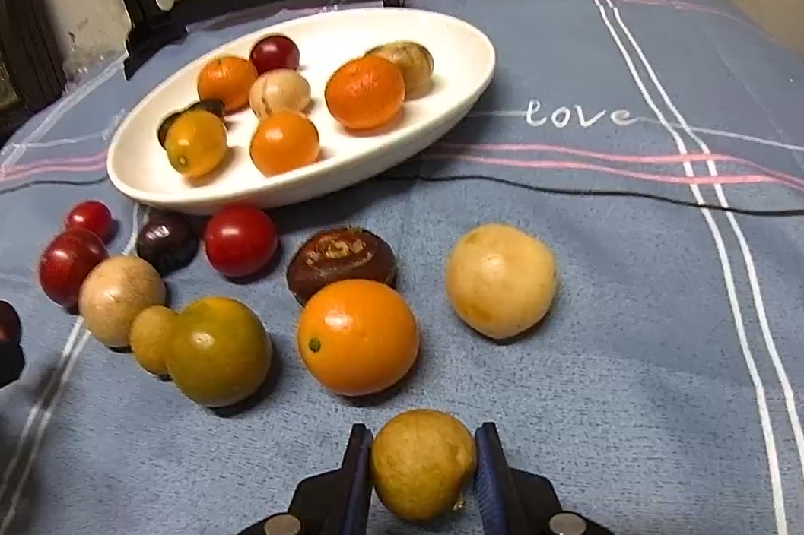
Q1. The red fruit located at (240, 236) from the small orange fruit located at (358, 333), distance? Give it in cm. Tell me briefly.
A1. I'd say 8.6 cm.

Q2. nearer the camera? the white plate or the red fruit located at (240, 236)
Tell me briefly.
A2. The red fruit sits closer.

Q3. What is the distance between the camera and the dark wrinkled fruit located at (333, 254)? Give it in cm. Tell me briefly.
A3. That's 17.3 cm.

